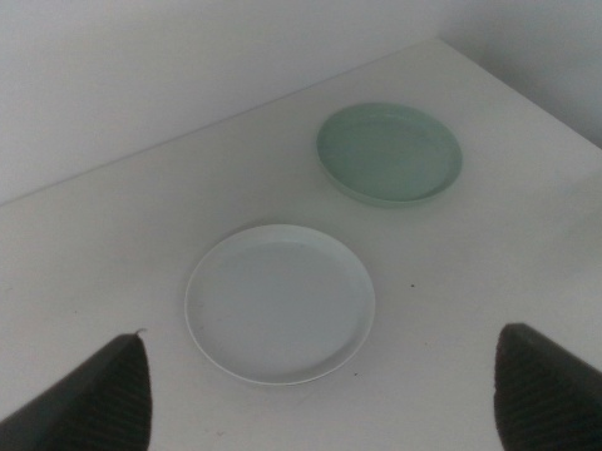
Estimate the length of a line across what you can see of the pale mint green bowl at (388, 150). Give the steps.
Actual size ≈ 17.7 cm
Opposite edges: (319, 154), (460, 154)
Apparent size = 460 - 319 = 141 px
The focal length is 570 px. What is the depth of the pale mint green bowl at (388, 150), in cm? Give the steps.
Depth = focal length * actual size / apparent size = 570 * 17.7 / 141 = 71.6 cm
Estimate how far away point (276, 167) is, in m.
0.697
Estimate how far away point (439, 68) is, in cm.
83.8
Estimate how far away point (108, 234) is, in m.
0.621
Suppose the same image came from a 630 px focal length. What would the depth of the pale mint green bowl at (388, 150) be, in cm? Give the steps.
Depth = focal length * actual size / apparent size = 630 * 17.7 / 141 = 79.1 cm
